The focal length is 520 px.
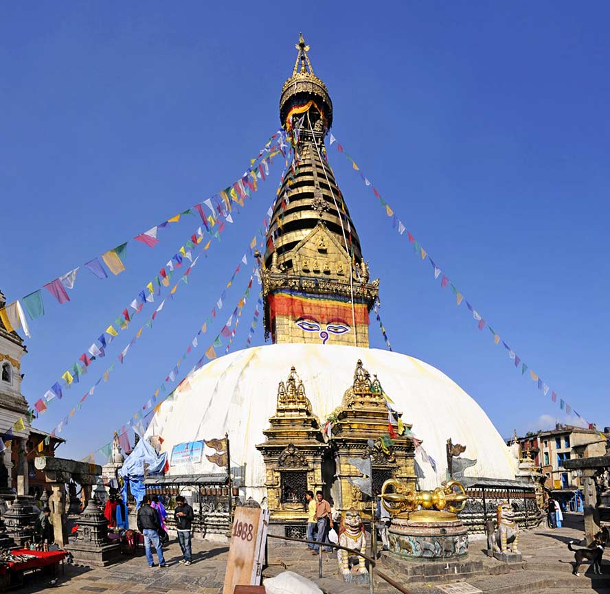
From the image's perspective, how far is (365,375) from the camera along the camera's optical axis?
21.1m

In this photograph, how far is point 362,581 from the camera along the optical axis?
9.66 metres

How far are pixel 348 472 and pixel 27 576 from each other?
37.1 ft

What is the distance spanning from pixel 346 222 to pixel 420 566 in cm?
2827

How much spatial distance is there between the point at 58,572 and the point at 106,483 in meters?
9.31

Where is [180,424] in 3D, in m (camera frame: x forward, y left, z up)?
(23.17, 5.58, -5.69)

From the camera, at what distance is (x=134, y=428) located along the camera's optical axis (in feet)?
69.4

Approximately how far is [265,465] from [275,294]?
1319cm

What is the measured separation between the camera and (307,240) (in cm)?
3272

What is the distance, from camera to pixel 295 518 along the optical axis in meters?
17.6

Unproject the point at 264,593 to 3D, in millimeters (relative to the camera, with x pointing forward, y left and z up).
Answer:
(5660, 439, -3244)

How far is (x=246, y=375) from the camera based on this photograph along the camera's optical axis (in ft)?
76.8

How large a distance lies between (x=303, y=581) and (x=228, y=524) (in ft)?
43.2

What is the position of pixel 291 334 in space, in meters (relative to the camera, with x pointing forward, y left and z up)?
(29.83, 0.77, -2.14)

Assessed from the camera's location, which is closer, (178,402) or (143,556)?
(143,556)

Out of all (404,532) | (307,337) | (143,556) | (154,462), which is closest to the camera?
(404,532)

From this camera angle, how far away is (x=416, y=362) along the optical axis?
1097 inches

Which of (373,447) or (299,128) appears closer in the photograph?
(373,447)

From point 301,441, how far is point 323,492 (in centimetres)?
225

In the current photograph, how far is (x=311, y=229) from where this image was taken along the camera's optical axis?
1345 inches

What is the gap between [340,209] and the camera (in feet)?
119

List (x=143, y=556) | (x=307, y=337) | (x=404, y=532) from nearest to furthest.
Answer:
1. (x=404, y=532)
2. (x=143, y=556)
3. (x=307, y=337)

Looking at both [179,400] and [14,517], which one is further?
[179,400]
